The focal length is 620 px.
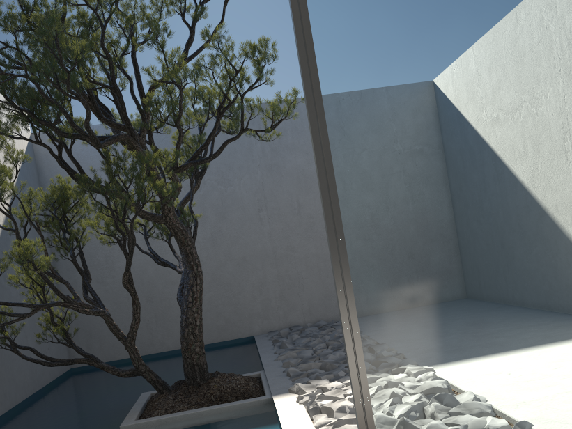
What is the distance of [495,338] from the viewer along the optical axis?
5.27ft

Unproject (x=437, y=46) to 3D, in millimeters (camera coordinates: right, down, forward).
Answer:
(399, -442, 1650)

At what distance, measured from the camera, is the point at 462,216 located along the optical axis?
1.62m

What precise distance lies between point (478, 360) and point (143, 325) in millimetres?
6119

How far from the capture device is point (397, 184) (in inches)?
63.5

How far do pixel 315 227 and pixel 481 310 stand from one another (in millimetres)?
5900

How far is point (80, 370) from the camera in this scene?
7.14 metres

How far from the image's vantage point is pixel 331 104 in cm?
161

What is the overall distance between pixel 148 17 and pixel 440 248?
122 inches

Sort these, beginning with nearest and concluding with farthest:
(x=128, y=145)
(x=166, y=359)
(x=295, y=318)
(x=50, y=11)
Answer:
(x=50, y=11) → (x=128, y=145) → (x=166, y=359) → (x=295, y=318)

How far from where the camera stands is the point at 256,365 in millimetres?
5551

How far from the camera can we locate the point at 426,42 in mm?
1648

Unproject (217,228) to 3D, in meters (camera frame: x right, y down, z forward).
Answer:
(-0.81, 0.17, 7.40)

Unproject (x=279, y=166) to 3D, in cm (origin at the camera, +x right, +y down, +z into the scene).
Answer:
(-7, -58, 752)

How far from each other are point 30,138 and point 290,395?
4.84 m

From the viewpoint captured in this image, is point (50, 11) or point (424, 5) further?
point (50, 11)

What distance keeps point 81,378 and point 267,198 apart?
2904mm

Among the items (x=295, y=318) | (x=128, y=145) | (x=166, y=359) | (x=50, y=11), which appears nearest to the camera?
(x=50, y=11)

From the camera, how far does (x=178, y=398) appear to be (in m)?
4.22

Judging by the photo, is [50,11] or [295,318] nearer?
[50,11]

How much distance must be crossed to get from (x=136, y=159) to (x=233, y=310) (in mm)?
3763

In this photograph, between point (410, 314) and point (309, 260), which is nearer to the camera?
point (410, 314)

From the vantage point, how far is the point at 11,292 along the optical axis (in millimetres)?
5710
